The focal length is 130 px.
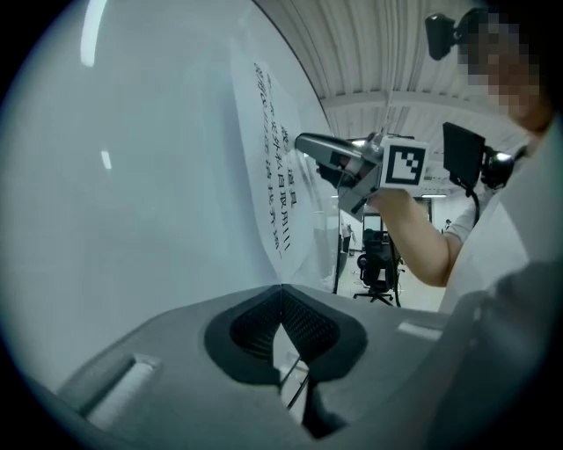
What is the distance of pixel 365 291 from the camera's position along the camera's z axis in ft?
6.30

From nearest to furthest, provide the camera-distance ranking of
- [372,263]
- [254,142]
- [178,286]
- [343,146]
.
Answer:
[178,286] → [254,142] → [343,146] → [372,263]

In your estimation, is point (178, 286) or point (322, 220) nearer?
point (178, 286)

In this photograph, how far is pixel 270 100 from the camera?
145 millimetres

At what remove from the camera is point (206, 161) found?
0.270 ft

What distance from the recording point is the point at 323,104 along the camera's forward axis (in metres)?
1.37

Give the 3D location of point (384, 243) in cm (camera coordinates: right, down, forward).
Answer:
(140.1, 27.2, 154.4)

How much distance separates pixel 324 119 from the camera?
47.6 centimetres

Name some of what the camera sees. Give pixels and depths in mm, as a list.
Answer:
- paper (274, 168): 154 mm

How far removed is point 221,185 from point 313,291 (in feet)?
0.36

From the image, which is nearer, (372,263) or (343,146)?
(343,146)

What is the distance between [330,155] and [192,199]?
18.2 centimetres

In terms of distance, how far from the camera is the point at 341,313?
0.07 meters

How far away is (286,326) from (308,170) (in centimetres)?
26.1

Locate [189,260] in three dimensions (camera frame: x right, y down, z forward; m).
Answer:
(-0.061, 0.024, 0.076)

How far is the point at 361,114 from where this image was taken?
1.53 metres

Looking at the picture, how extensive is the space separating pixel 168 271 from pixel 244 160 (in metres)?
0.12

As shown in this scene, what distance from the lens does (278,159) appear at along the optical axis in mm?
159
